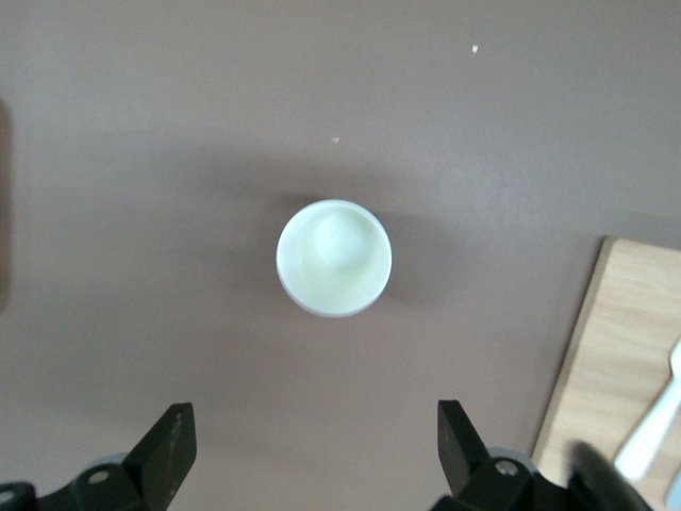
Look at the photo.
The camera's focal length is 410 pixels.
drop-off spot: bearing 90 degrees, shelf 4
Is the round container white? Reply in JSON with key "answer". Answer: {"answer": "yes"}
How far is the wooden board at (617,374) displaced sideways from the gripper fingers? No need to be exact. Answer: Right by 9 inches
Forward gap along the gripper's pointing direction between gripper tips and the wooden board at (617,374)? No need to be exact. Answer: 6 inches
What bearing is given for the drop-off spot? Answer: 90 degrees
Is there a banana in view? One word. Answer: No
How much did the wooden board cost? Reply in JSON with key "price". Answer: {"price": "can't tell from the photo"}
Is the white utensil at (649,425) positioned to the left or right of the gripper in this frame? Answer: Right
